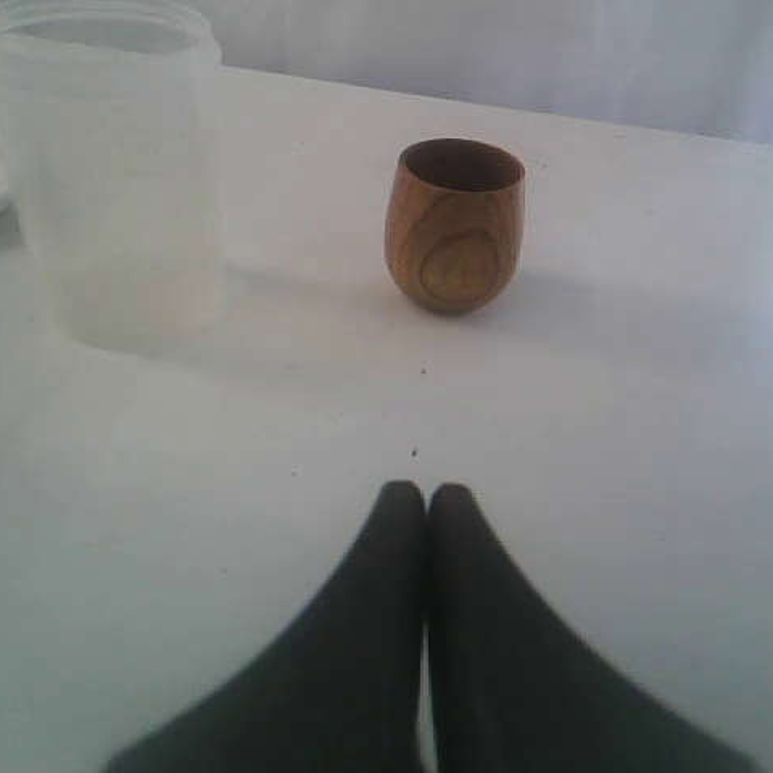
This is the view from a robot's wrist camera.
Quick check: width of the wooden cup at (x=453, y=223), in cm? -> 7.1 centimeters
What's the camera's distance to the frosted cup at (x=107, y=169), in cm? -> 32.8 centimeters
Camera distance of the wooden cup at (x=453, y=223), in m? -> 0.388 meters
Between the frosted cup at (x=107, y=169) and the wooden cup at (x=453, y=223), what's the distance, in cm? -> 15.7 centimeters
